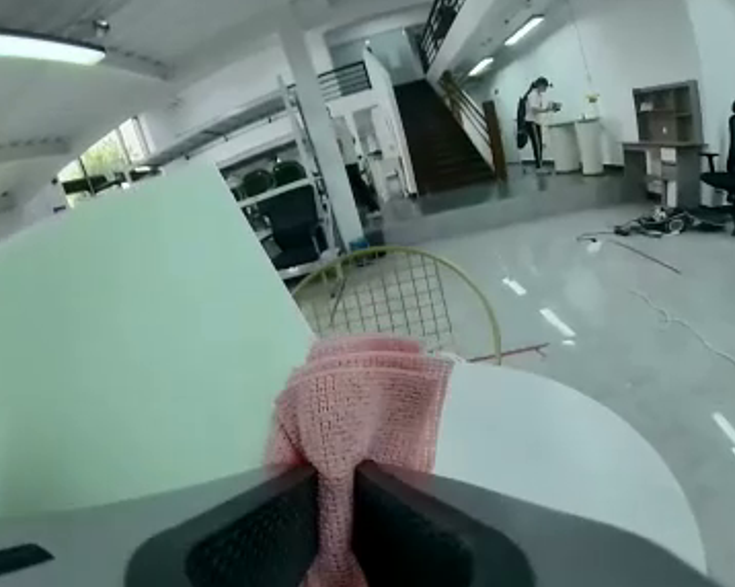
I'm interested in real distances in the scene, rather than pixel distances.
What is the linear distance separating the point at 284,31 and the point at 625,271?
363.1 centimetres

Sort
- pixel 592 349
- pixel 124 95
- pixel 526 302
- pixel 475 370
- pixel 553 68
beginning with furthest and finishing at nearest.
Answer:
1. pixel 553 68
2. pixel 124 95
3. pixel 526 302
4. pixel 592 349
5. pixel 475 370

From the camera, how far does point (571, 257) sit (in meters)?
2.153

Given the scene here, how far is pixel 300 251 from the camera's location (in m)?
2.642

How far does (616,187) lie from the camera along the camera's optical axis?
115.53 inches

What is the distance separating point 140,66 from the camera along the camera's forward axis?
2.251m

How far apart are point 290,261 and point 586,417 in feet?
8.174

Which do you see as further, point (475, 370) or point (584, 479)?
point (475, 370)

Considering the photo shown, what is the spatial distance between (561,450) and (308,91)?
3506 millimetres

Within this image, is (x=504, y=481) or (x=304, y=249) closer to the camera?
(x=504, y=481)

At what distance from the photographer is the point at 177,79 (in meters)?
2.699

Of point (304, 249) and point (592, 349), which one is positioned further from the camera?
point (304, 249)

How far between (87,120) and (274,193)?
2752 millimetres

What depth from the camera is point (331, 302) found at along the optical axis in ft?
8.267

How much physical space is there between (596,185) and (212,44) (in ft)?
14.410

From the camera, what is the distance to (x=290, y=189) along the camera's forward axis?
8.967 ft

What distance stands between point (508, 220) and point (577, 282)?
1639 mm

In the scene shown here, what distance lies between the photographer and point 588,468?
0.240 metres

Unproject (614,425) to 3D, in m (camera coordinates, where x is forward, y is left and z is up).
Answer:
(0.266, -0.263, -0.134)

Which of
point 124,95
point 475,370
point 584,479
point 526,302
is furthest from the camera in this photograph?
point 124,95

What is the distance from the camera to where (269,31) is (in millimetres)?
2564

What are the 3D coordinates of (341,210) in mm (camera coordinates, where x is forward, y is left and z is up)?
(3292, 269, 899)

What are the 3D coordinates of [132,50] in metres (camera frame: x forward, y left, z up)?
(2.047, 2.154, 2.363)
